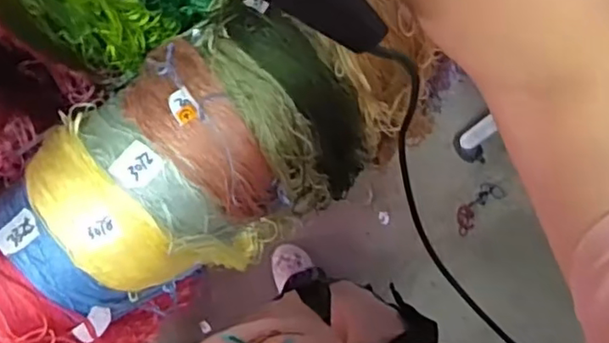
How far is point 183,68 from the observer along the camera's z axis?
0.381 metres

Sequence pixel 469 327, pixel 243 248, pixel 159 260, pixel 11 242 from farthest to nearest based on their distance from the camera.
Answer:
pixel 469 327, pixel 243 248, pixel 159 260, pixel 11 242

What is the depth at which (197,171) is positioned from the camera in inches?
14.94

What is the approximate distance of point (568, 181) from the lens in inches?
10.43

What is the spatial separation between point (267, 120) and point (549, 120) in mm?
172

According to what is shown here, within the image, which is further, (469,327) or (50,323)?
(469,327)

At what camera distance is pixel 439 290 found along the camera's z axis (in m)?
1.346

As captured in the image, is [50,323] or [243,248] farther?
[243,248]

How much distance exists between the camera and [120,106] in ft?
1.284

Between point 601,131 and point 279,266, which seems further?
point 279,266

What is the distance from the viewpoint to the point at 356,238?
1431mm

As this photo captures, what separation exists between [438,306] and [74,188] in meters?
1.116

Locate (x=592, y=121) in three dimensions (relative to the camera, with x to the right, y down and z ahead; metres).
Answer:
(0.119, -0.021, 0.259)

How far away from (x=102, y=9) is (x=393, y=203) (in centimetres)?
99.5

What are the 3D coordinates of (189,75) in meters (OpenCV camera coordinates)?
(-0.070, -0.059, 0.377)

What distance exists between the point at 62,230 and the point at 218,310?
105.7 cm

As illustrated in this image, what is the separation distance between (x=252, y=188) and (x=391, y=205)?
3.280ft

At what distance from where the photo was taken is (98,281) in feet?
1.242

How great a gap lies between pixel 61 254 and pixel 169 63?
0.133 m

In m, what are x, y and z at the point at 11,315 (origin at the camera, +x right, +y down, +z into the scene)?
(-0.174, 0.085, 0.362)

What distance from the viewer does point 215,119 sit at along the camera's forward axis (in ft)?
1.223

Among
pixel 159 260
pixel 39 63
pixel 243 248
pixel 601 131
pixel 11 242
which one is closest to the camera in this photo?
pixel 601 131

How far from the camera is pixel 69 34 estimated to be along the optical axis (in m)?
0.444
